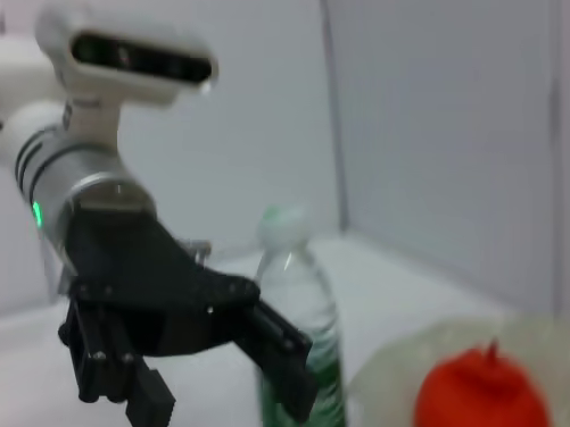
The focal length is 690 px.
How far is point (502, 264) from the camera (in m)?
0.69
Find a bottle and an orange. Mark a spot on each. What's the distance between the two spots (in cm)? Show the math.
Bottle: pixel (327, 392), depth ≈ 44.0 cm
Orange: pixel (481, 412), depth ≈ 43.0 cm
Gap in the image plane ≈ 9.5 cm
Depth gap = 44.0 − 43.0 = 1.0 cm
Distance = √(gap in the image plane² + depth gap²) = √(9.5² + 1.0²) = 9.6 cm
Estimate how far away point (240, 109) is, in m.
0.91
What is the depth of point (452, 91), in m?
0.70
